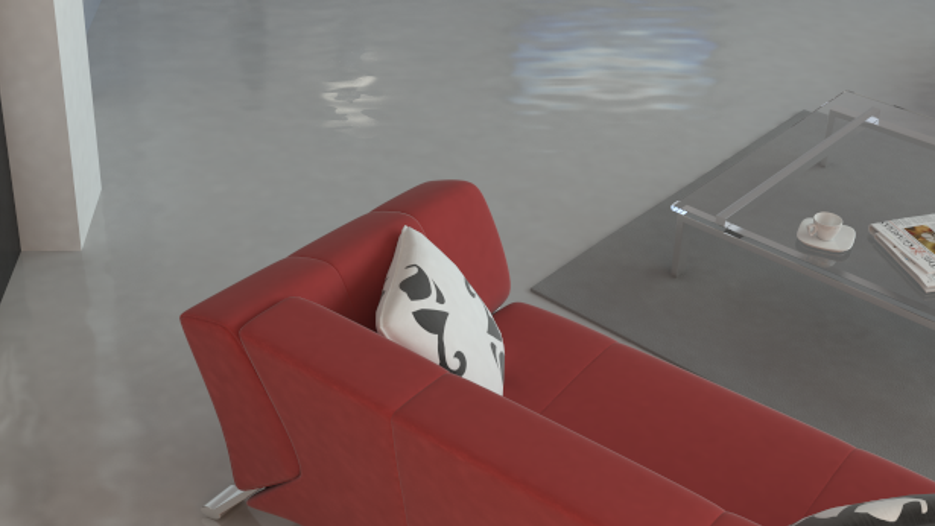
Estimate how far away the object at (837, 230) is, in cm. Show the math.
Opposite edges: (796, 234), (856, 234)
Real span: about 17.0 cm
Span in the image = 856 - 796 = 60 px
Focal length: about 1350 px
Depth = focal length * real span / span in the image = 1350 * 17.0 / 60 = 382.5 cm
